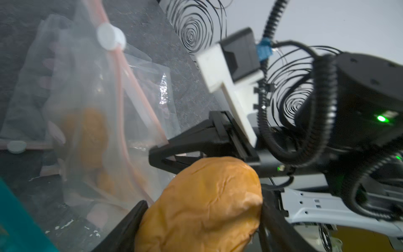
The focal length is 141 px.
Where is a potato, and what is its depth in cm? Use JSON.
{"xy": [200, 205], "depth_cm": 7.4}
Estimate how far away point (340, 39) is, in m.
0.386
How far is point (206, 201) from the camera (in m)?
0.075
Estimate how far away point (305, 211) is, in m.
0.301
